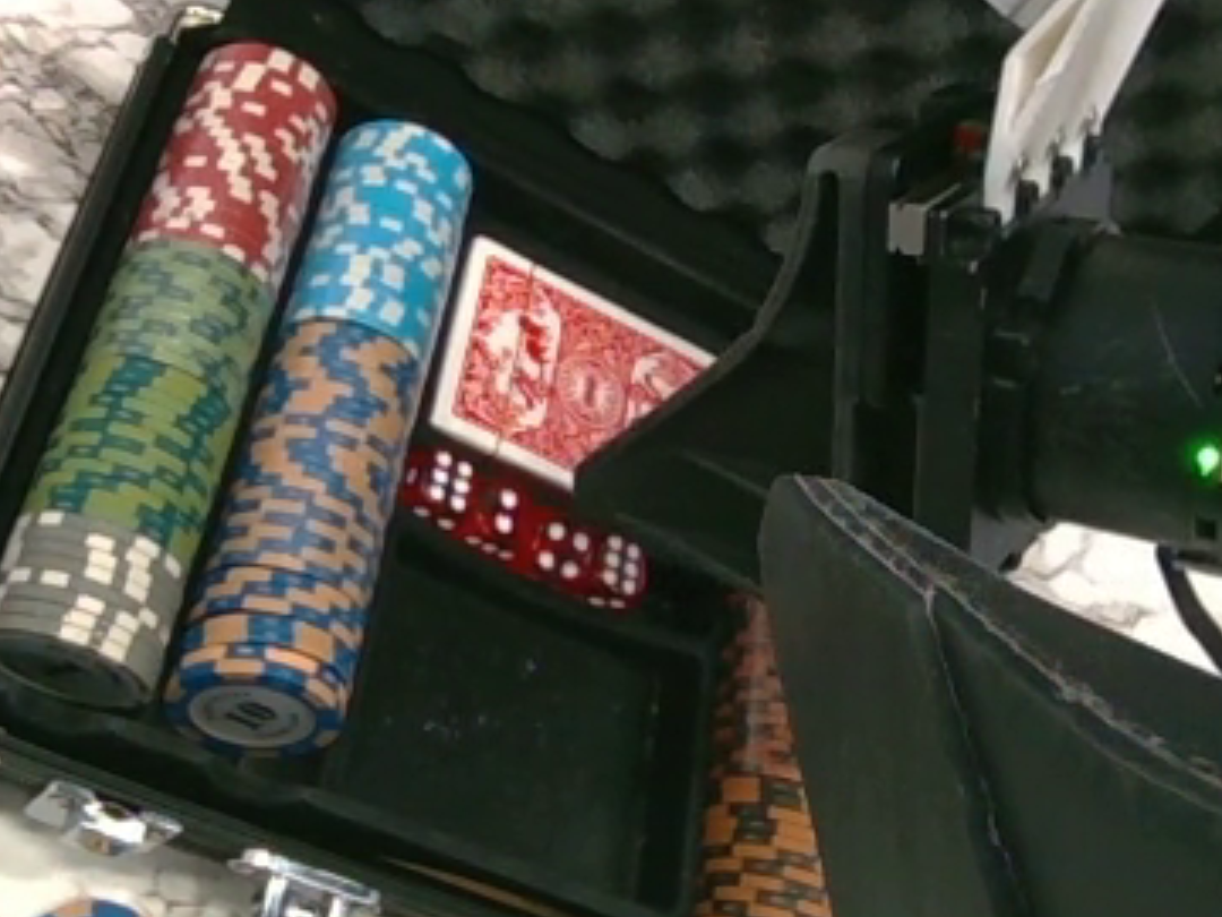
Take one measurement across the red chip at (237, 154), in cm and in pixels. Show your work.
Real span ~ 3.8 cm
Endpoints: (173, 133), (314, 180)
Span in the image = sqrt((314 - 173)**2 + (180 - 133)**2) = 149 px
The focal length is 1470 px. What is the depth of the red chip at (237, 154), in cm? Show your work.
Depth = focal length * real span / span in the image = 1470 * 3.8 / 149 = 37.5 cm
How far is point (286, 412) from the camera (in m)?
0.35
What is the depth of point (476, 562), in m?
0.38
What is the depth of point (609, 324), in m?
0.43
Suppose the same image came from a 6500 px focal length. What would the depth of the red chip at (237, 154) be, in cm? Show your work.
Depth = focal length * real span / span in the image = 6500 * 3.8 / 149 = 165.8 cm
